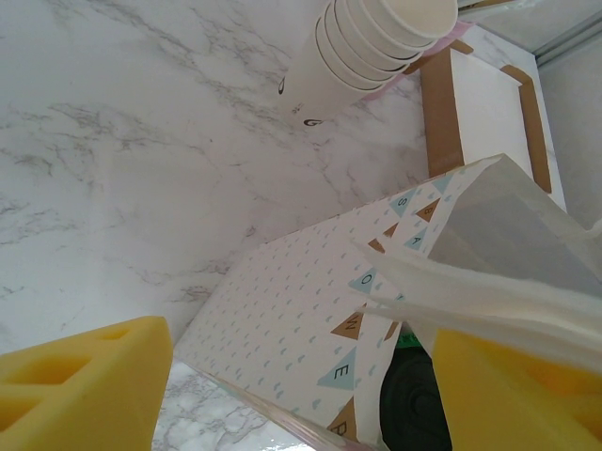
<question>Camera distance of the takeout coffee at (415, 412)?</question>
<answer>The takeout coffee at (415, 412) sits 24.9 centimetres from the camera.</answer>
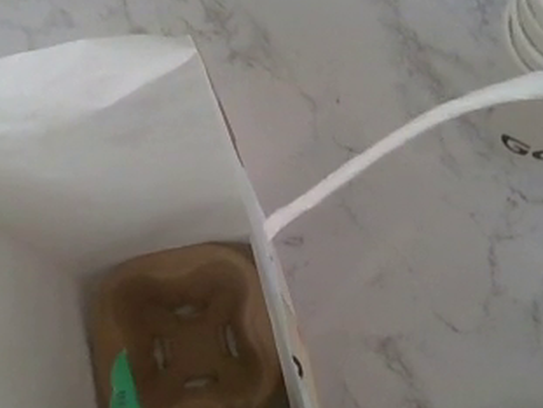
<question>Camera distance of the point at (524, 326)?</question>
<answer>The point at (524, 326) sits 42.3 centimetres from the camera.</answer>
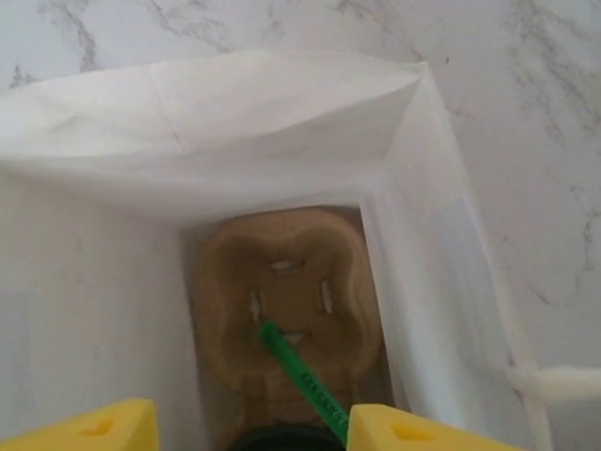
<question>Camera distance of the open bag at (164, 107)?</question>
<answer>The open bag at (164, 107) sits 12.2 centimetres from the camera.</answer>
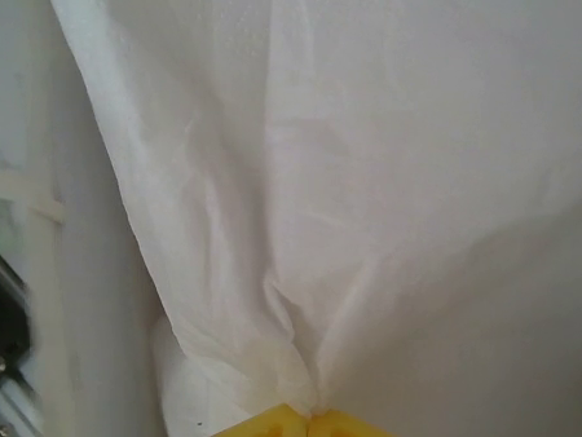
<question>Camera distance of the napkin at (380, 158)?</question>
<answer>The napkin at (380, 158) sits 9.6 centimetres from the camera.</answer>
